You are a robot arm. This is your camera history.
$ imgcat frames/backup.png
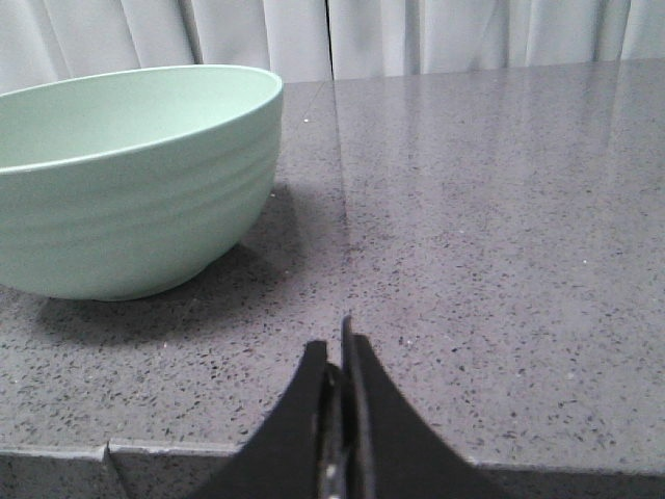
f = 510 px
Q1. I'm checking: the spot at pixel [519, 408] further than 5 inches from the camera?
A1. yes

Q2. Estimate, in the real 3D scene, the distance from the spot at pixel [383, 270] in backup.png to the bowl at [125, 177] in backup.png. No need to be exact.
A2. 6 inches

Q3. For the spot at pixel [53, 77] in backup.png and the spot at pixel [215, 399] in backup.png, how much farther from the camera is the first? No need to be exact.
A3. 23 inches

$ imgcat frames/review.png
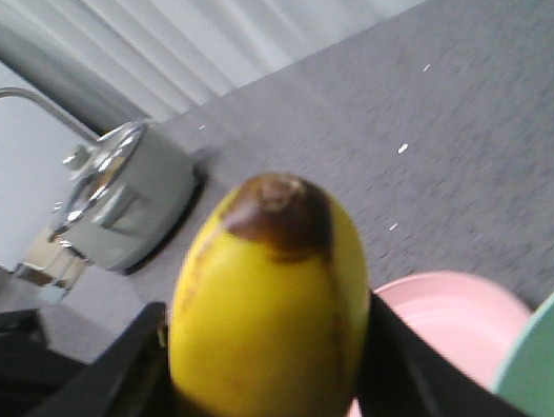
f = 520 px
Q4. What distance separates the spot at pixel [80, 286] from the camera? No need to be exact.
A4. 41 inches

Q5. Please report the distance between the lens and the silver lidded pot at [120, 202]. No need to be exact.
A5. 31 inches

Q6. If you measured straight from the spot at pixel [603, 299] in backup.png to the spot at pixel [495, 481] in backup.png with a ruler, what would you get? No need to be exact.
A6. 4 inches

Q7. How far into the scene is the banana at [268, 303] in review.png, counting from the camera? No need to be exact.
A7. 3 inches

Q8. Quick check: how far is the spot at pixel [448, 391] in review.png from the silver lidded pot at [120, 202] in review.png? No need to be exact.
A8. 29 inches

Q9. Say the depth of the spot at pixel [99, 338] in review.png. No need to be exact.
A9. 32 inches

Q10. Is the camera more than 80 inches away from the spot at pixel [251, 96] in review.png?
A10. no

